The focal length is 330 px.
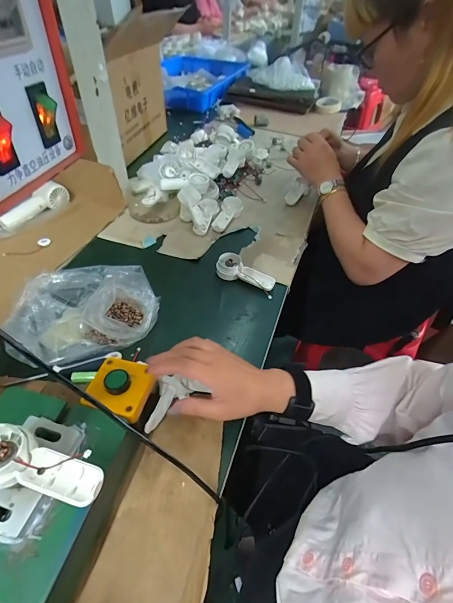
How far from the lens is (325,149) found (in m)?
0.722

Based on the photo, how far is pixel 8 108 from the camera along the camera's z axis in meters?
0.160

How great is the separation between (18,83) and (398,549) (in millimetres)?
376

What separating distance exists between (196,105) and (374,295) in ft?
3.199

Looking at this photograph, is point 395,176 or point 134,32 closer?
point 395,176

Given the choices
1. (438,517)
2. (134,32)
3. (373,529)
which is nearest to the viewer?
(438,517)

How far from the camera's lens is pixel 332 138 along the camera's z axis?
0.796 metres

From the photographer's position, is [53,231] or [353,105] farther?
[353,105]

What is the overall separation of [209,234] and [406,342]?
583mm

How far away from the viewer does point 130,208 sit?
0.734 metres

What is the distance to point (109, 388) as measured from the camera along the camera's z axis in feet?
1.238

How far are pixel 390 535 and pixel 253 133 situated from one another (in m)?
1.115

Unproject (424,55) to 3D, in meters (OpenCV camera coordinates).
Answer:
(0.325, -0.405, 0.541)

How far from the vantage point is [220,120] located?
1198 mm

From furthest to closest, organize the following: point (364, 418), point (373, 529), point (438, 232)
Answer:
point (438, 232) → point (364, 418) → point (373, 529)

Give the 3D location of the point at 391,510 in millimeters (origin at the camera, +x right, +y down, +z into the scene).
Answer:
(130, 164, 259)

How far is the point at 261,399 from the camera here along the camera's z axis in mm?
388

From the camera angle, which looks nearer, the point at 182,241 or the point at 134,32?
the point at 182,241

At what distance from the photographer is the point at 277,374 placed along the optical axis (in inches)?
16.01

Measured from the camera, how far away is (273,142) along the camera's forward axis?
1.071m

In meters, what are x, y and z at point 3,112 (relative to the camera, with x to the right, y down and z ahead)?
(-0.106, -0.090, 0.156)

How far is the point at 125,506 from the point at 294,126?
1391mm

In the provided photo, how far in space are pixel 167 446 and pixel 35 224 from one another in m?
0.544
